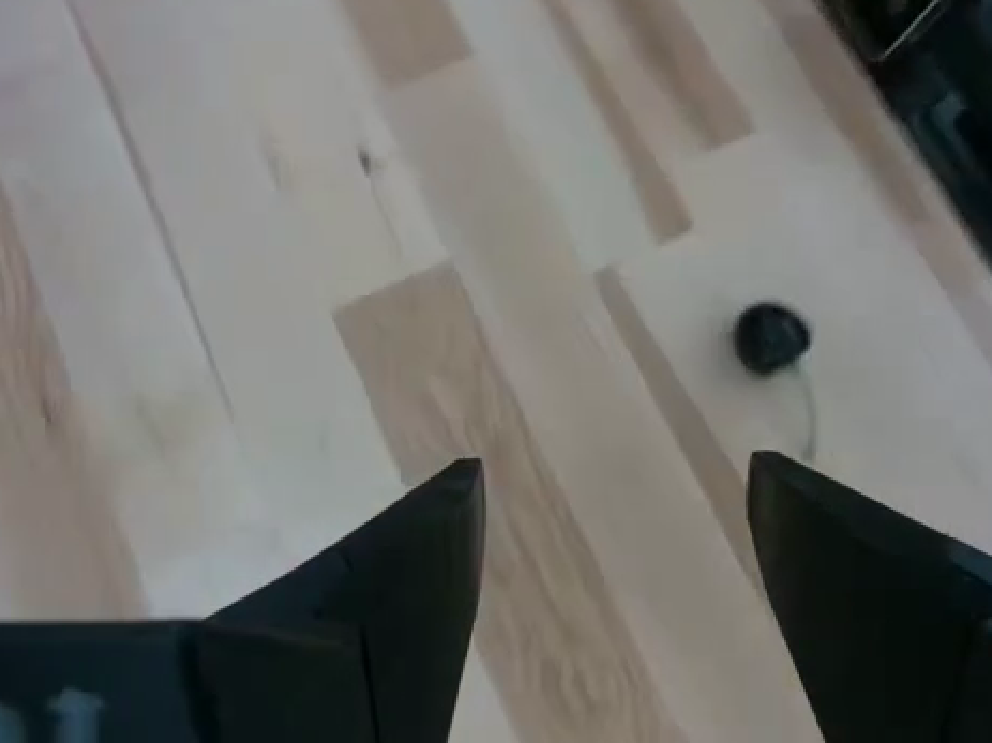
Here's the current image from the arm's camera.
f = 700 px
[request] How far is the berry near (772, 337) beyond where the jaws currently end, along the gripper axis? Measure in cm. Digits only.
[reply] 13.8
[request] How much do the fingers need to go left or right to get in line with the berry near (772, 337)? Measure in cm. Digits only. Count right as positive.
[reply] +6.8
